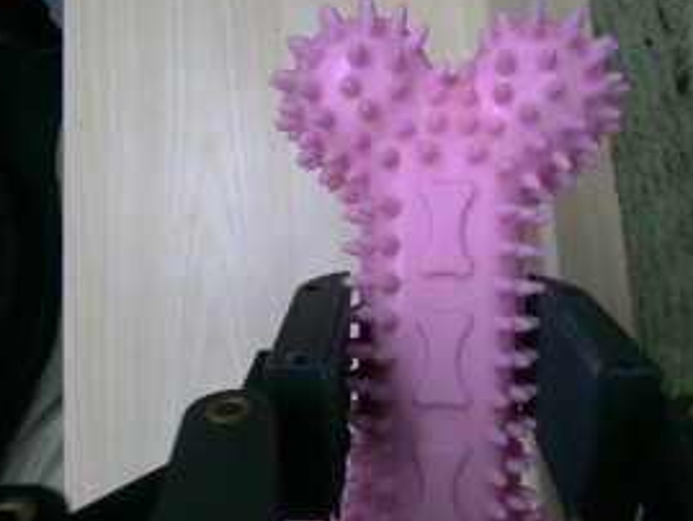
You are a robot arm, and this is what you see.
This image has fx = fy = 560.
Please determine how far apart point (472, 468) and point (547, 272) are. (Unit: inches) Digits only. Answer: 6
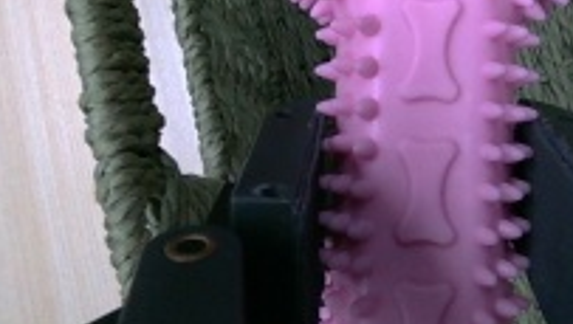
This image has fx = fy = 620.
Please determine how far apart point (145, 114) and point (390, 77) are. (Unit: inches) Digits only. Answer: 2
